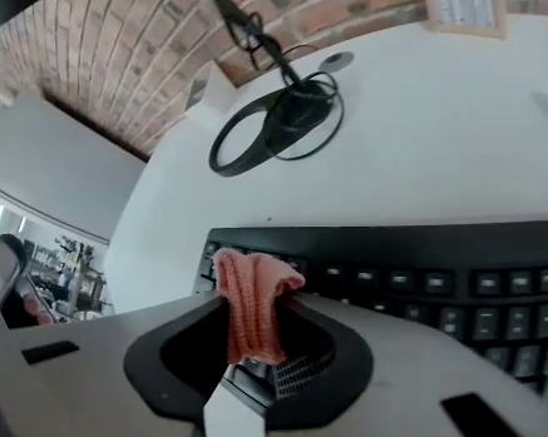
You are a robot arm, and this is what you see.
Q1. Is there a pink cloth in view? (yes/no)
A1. Yes.

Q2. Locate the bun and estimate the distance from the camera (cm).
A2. No bun in this image.

